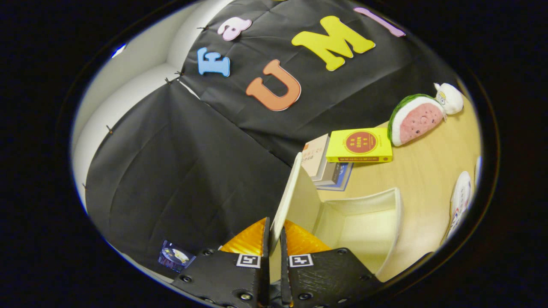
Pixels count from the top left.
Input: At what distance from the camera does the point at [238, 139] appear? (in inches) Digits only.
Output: 39.9
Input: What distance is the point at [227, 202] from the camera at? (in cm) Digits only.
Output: 86.3
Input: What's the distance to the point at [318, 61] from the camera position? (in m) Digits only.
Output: 0.519
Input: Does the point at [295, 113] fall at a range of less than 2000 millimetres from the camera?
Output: yes
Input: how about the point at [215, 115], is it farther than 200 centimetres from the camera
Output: no
